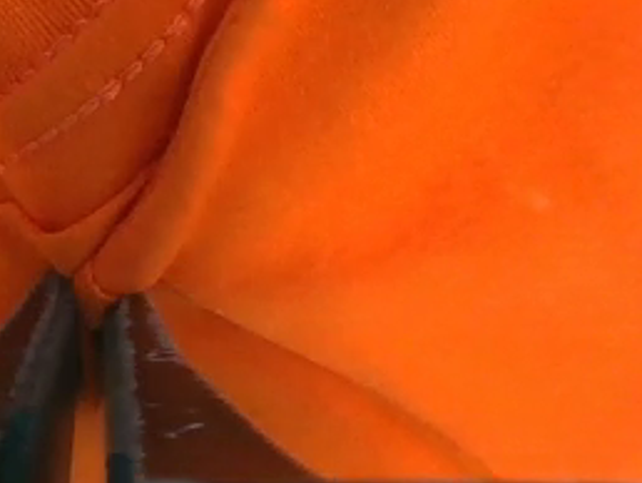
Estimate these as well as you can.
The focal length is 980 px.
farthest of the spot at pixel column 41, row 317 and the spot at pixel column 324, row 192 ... The spot at pixel column 324, row 192
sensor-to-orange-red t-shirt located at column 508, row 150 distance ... 14.7 centimetres
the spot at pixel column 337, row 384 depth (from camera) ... 16.2 centimetres
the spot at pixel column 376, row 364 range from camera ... 16.1 centimetres
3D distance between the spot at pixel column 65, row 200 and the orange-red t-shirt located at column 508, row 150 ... 6.4 centimetres
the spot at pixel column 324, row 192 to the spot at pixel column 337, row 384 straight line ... 3.9 centimetres
